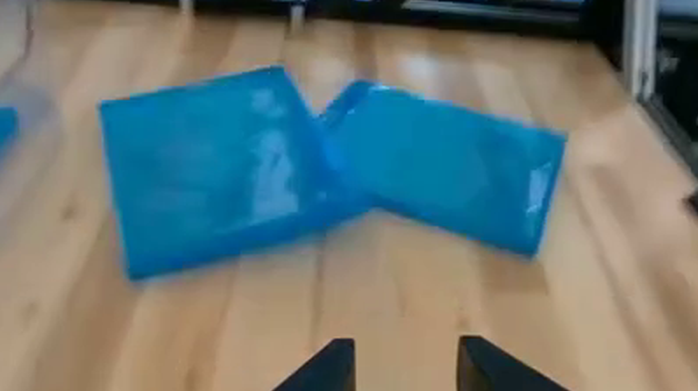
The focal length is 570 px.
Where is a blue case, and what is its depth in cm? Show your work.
Position in the image: (223, 163)
Endpoints: (113, 192), (329, 146)
Size in pixels = √((329 − 113)² + (192 − 146)²) = 221 px
Actual size ≈ 13.5 cm
Distance = focal length × actual size ÷ size in pixels = 570 × 13.5 ÷ 221 = 34.8 cm
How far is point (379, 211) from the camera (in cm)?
37.2
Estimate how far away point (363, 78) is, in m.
0.517
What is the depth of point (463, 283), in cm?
33.1
